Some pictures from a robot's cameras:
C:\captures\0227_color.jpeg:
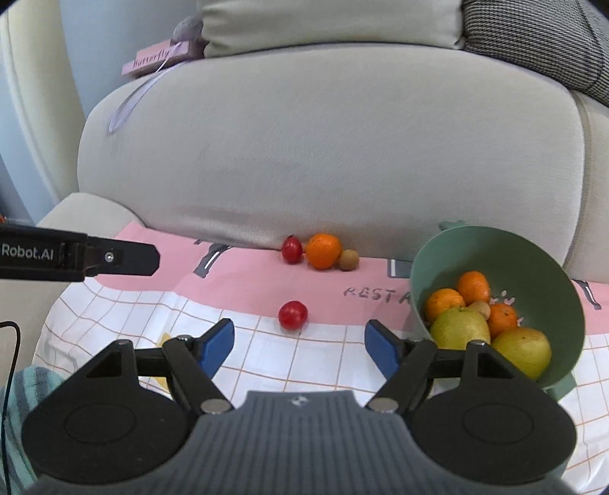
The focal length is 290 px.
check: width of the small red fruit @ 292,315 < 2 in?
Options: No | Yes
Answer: Yes
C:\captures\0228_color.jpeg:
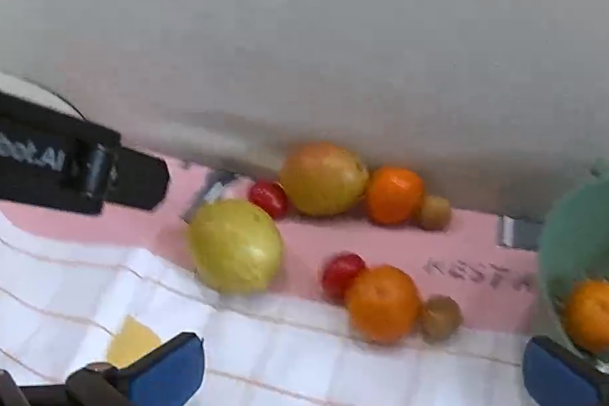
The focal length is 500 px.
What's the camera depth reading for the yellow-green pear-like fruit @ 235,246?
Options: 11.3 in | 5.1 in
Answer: 11.3 in
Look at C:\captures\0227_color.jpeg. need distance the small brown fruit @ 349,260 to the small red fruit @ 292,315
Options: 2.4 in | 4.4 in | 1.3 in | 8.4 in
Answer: 4.4 in
